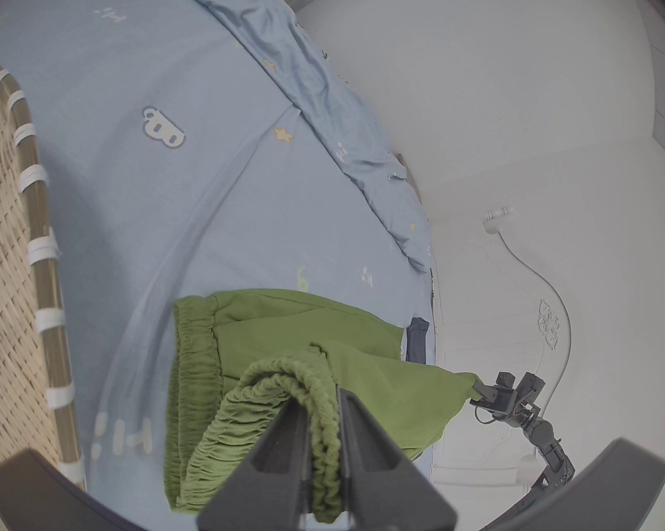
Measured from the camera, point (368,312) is 15.9 inches away.
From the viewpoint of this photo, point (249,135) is 9.6 inches away.
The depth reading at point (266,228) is 9.4 inches.
